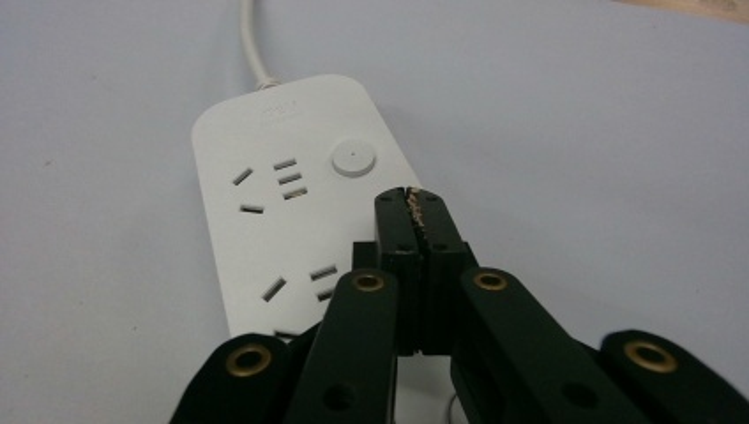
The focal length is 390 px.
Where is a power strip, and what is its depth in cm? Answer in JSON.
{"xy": [301, 158], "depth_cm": 13.1}
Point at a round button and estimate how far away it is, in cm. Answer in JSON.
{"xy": [354, 158], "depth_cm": 12.9}
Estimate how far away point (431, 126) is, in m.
0.183
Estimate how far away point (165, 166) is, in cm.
17.0
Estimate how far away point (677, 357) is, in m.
0.056
